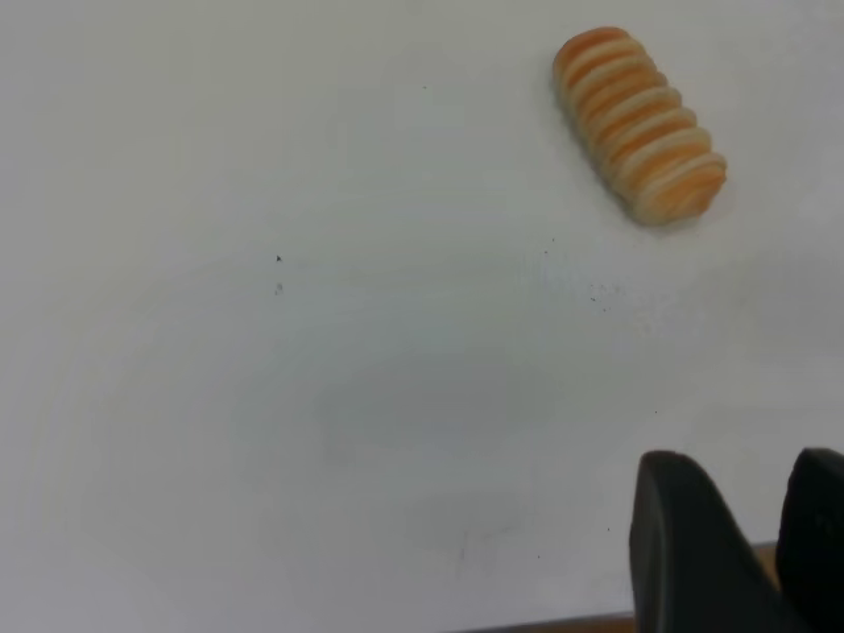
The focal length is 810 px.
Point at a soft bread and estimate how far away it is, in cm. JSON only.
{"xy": [640, 124], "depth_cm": 48.5}
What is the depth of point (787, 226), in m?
0.494
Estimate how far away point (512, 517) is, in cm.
42.2
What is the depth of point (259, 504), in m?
0.432
